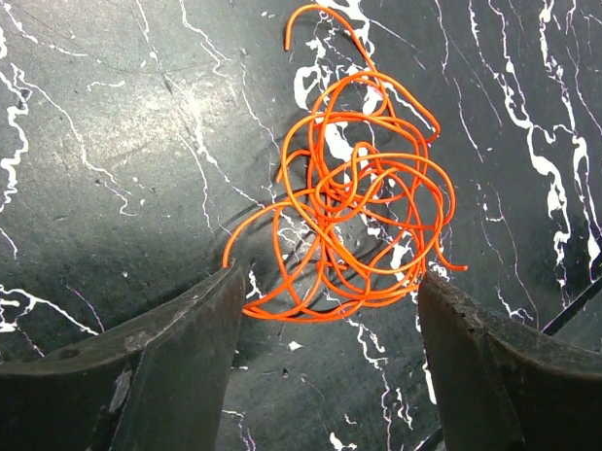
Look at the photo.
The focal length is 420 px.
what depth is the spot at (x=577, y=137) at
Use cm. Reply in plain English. The spot at (x=577, y=137) has a depth from the camera of 29 cm.
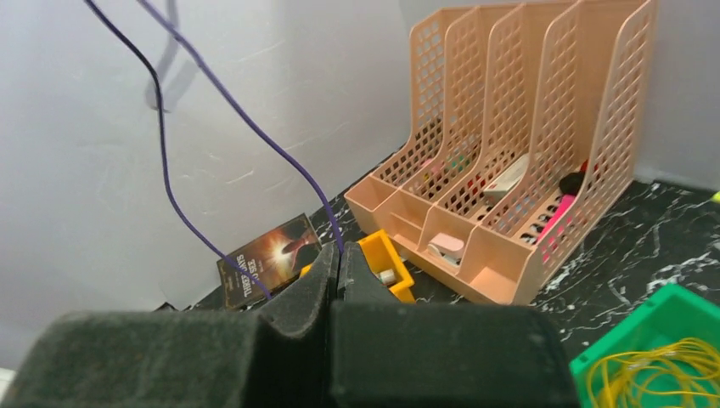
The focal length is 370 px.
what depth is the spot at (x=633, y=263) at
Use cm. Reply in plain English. The spot at (x=633, y=263) has a depth from the camera of 47 cm.
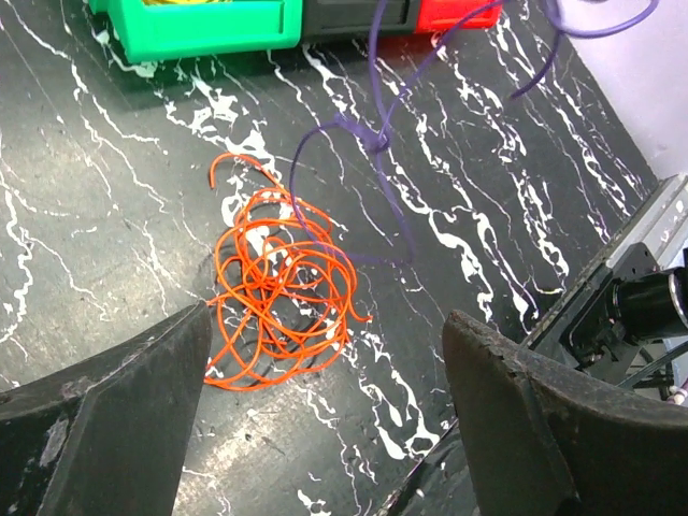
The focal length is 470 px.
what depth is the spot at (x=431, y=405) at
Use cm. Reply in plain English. The spot at (x=431, y=405) has a depth from the camera of 33 cm.
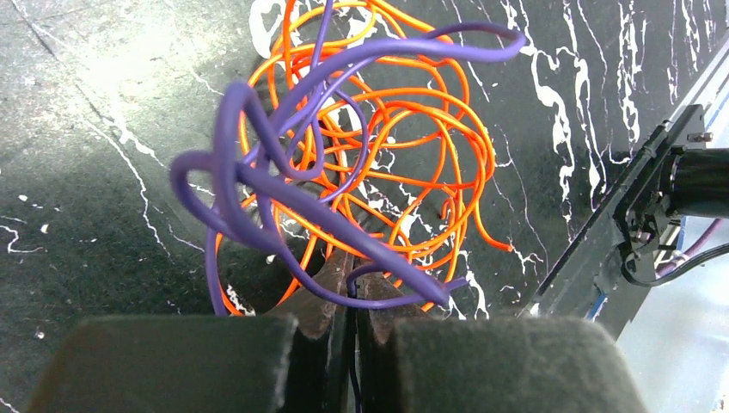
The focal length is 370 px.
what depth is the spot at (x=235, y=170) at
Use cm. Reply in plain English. The spot at (x=235, y=170) has a depth from the camera of 5 cm.
